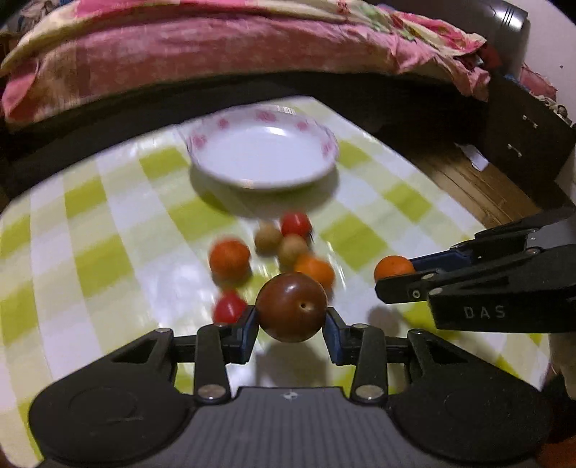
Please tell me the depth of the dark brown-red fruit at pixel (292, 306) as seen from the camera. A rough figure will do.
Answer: The camera sees the dark brown-red fruit at pixel (292, 306) at a depth of 5 in.
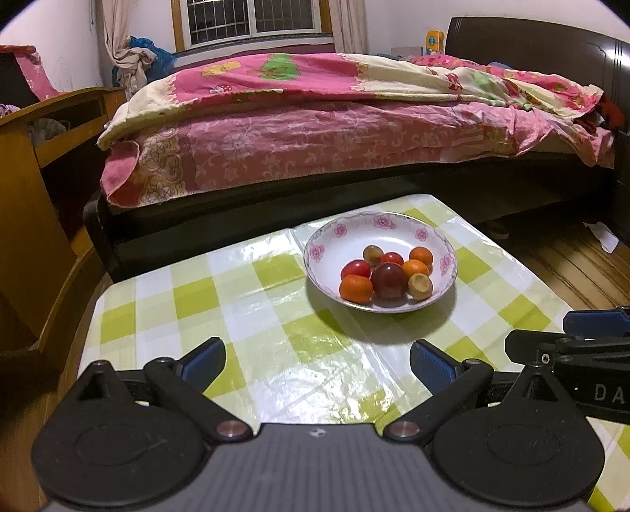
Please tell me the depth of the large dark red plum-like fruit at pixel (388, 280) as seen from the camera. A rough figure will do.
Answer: The camera sees the large dark red plum-like fruit at pixel (388, 280) at a depth of 12 in.
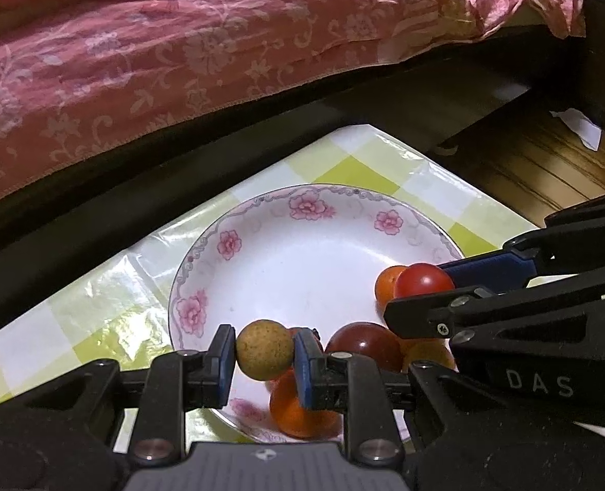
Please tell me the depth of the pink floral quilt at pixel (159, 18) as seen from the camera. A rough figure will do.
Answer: The camera sees the pink floral quilt at pixel (159, 18) at a depth of 9 in.
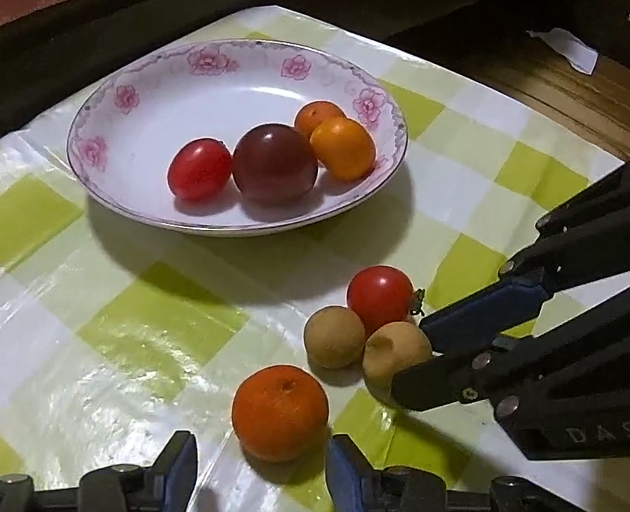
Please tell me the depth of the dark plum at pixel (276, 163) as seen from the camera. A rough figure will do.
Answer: The camera sees the dark plum at pixel (276, 163) at a depth of 9 in.
